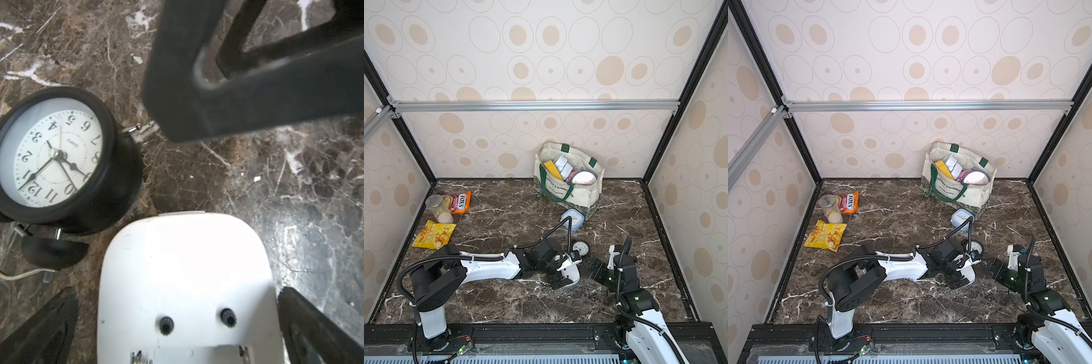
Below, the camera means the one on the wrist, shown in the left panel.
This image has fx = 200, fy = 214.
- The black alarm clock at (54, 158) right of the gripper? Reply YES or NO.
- NO
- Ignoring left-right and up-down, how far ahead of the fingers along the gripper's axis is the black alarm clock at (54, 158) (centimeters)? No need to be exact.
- Around 6cm to go.
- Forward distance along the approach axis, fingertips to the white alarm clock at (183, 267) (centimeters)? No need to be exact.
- Still 1cm.
